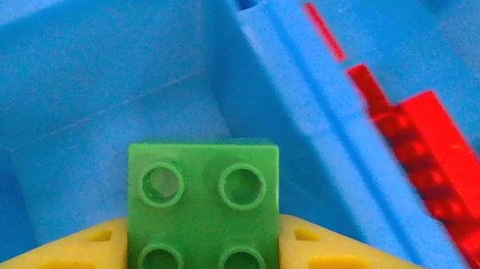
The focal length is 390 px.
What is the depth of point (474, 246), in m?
0.19
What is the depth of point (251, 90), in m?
0.15
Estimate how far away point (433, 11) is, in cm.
24.6
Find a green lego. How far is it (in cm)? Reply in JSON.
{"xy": [204, 219], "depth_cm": 7.8}
